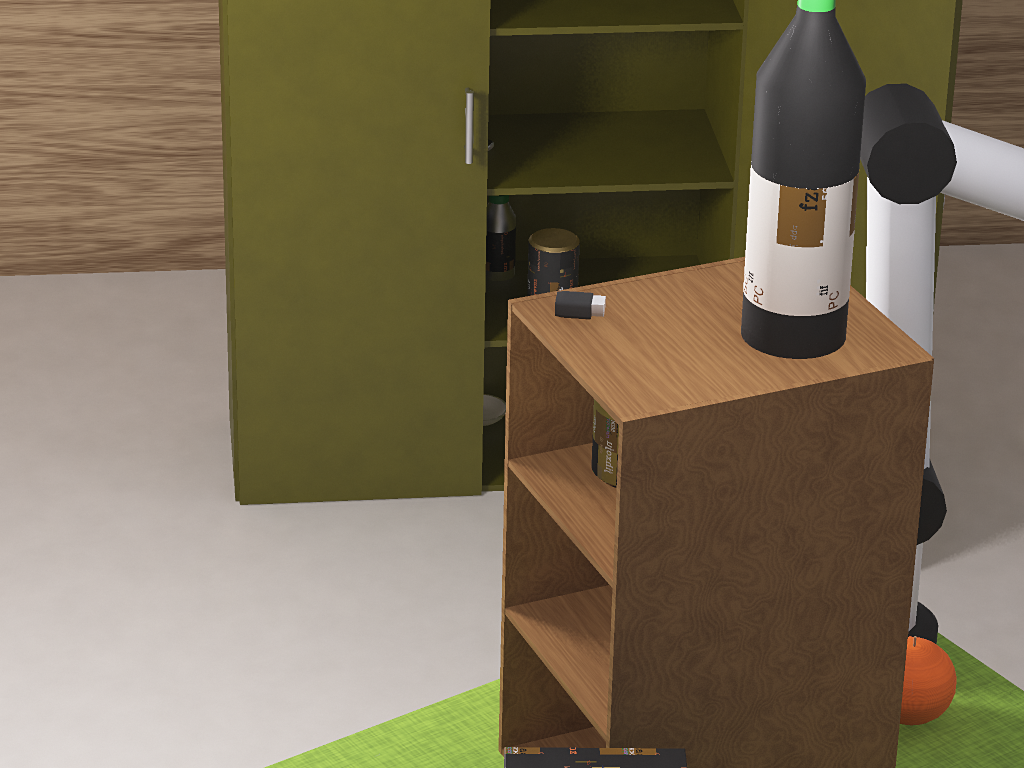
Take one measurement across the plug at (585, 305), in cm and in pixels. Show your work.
Real size ≈ 4.1 cm
Endpoints: (555, 303), (604, 307)
Size in pixels = √((604 - 555)² + (307 - 303)²) = 49 px
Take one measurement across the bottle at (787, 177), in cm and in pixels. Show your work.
Real size ≈ 8.6 cm
Endpoints: (750, 175), (857, 182)
Size in pixels = √((857 - 750)² + (182 - 175)²) = 107 px
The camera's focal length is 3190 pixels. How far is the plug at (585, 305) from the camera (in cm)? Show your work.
Distance from the camera = focal length × real size / size in pixels = 3190 × 4.1 / 49 = 266.9 cm
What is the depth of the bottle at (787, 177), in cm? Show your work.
Distance from the camera = focal length × real size / size in pixels = 3190 × 8.6 / 107 = 256.4 cm
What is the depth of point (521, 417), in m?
2.772
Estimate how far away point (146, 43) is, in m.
5.103
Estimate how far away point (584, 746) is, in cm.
294.0
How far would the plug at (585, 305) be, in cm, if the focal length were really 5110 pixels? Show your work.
Distance from the camera = focal length × real size / size in pixels = 5110 × 4.1 / 49 = 427.6 cm
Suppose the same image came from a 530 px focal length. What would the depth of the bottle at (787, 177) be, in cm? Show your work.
Distance from the camera = focal length × real size / size in pixels = 530 × 8.6 / 107 = 42.6 cm
